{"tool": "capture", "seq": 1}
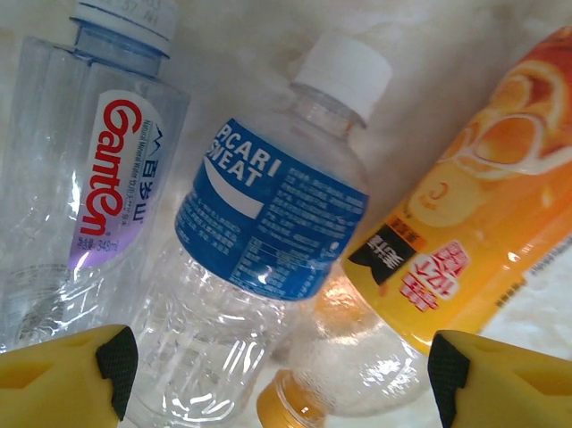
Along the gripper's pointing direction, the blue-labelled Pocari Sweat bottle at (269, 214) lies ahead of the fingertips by 1 in.
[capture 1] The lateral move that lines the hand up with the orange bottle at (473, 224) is 3 in to the right.
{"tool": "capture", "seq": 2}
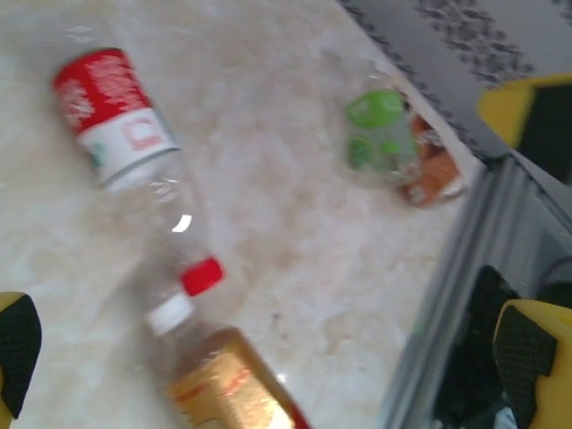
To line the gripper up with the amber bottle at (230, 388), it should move 1 in to the left and 7 in down.
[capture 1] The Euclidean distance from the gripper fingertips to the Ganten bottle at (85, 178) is 3 in.
